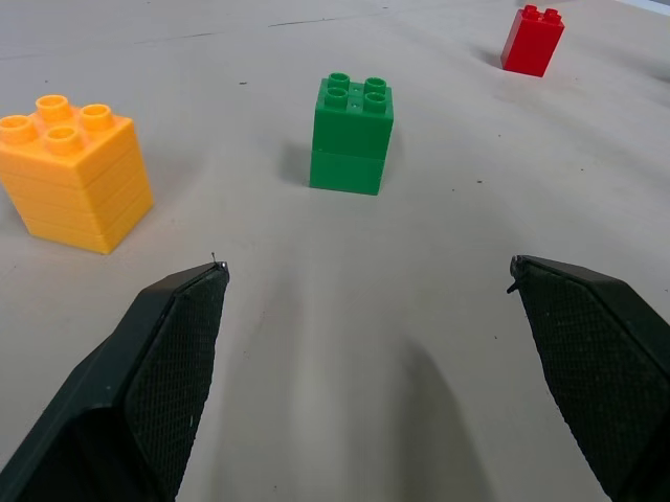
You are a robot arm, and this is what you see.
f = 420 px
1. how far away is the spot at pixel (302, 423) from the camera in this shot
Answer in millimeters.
106
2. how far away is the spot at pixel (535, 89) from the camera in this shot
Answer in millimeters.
291
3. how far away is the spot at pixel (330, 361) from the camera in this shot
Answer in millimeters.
120
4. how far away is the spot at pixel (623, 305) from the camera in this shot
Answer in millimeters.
68
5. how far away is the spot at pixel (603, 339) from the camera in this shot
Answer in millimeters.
68
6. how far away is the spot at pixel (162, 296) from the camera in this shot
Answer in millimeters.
73
